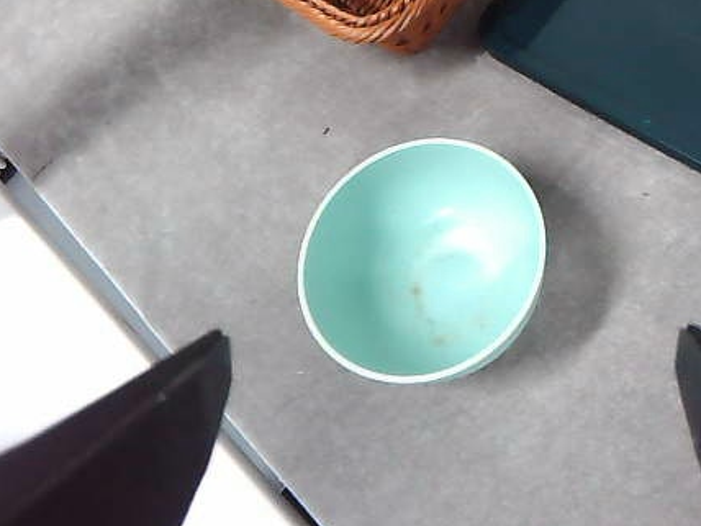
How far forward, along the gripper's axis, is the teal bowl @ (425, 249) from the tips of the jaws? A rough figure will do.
The fingertips would draw level with the teal bowl @ (425, 249) after a forward move of 0.25 m.

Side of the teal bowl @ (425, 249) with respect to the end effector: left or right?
The side of the gripper that the teal bowl @ (425, 249) is on is the left.

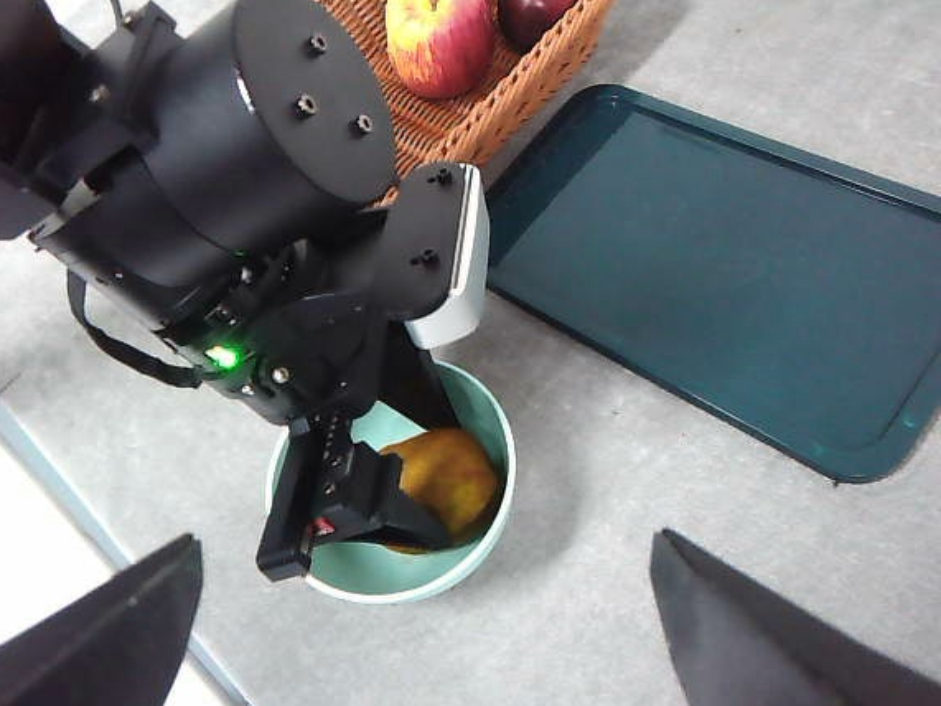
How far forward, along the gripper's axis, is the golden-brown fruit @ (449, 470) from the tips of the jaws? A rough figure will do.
The fingertips would draw level with the golden-brown fruit @ (449, 470) after a forward move of 0.19 m.

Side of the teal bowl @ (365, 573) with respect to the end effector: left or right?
The side of the gripper that the teal bowl @ (365, 573) is on is the left.

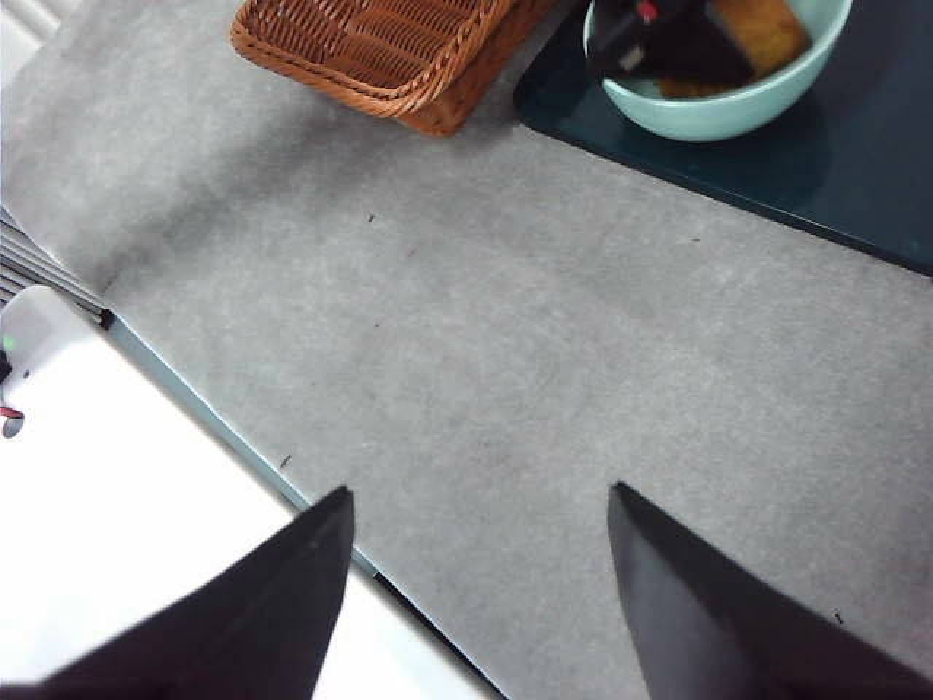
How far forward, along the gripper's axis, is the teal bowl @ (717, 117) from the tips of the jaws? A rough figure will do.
The fingertips would draw level with the teal bowl @ (717, 117) after a forward move of 0.21 m.

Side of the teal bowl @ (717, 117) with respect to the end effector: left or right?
The side of the gripper that the teal bowl @ (717, 117) is on is the right.

